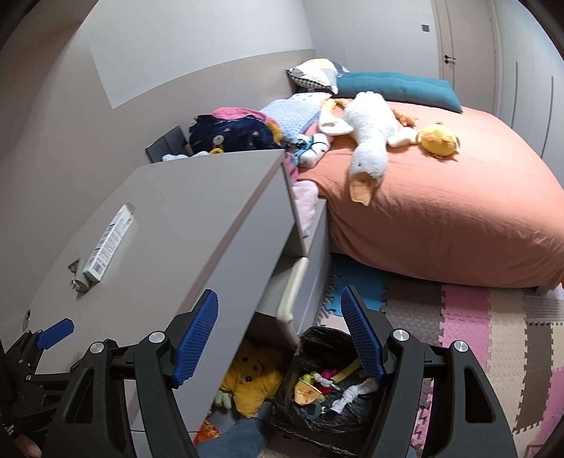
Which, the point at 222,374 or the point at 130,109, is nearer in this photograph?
the point at 222,374

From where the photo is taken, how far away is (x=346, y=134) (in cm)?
97.3

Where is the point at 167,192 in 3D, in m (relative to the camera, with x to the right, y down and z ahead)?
(-0.223, -0.073, 0.392)

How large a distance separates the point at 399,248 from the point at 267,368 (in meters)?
0.679

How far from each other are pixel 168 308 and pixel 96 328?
0.430 ft

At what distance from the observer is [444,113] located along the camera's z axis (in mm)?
1149

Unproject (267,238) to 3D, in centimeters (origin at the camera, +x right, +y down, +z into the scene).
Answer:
(-2.5, 1.7, 38.6)

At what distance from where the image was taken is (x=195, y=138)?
0.677 metres

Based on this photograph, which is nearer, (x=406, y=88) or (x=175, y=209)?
(x=175, y=209)

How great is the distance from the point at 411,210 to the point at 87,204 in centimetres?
100.6

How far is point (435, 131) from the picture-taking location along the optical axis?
759 mm

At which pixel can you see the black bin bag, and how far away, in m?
(326,409), 0.595 m

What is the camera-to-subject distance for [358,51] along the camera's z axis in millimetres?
1891

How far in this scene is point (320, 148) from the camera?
0.866 m

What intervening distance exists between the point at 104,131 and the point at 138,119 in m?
0.126

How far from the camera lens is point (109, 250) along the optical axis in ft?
0.944

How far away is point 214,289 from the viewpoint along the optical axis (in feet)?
0.849

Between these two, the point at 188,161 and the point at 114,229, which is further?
the point at 188,161
